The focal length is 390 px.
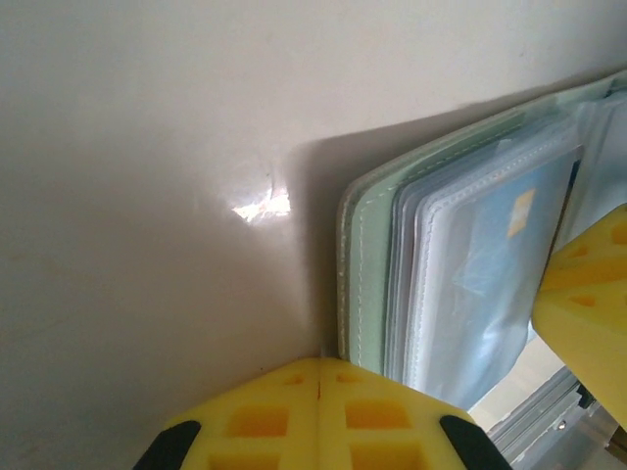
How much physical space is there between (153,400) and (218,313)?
0.020m

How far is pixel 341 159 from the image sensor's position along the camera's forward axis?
7.1 centimetres

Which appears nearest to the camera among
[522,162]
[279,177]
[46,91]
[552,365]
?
[46,91]

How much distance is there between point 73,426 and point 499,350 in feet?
0.393

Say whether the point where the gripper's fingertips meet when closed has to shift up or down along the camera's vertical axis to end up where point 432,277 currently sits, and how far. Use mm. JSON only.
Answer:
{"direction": "up", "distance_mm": 26}

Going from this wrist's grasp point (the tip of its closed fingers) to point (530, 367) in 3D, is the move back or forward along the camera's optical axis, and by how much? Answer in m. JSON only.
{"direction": "forward", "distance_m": 0.116}

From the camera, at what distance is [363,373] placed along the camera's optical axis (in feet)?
0.263

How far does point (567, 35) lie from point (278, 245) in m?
0.089

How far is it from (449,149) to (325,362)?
0.175 feet

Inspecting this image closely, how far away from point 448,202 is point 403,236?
0.035 feet

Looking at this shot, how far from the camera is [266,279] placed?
2.87 inches

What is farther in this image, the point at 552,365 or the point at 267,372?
the point at 552,365

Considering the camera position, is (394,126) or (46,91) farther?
(394,126)

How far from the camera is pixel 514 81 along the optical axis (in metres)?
0.090

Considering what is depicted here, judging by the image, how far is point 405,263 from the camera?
78mm

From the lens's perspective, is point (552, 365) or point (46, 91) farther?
point (552, 365)

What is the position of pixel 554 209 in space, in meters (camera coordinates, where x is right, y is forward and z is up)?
(0.069, 0.109, 0.007)

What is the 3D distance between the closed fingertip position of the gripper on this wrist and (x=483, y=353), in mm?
58

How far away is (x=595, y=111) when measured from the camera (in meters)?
0.107

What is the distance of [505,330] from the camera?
0.122 metres

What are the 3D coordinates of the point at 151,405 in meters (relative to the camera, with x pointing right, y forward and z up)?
(-0.030, 0.070, -0.032)

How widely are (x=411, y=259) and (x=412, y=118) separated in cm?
2.8

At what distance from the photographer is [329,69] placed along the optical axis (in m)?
0.061

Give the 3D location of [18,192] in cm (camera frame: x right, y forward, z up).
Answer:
(-3.5, 4.5, 0.5)

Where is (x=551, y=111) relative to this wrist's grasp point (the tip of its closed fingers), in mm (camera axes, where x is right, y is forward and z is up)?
(60, 5, 67)

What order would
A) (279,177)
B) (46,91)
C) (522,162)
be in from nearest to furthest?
1. (46,91)
2. (279,177)
3. (522,162)

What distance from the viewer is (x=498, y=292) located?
106 mm
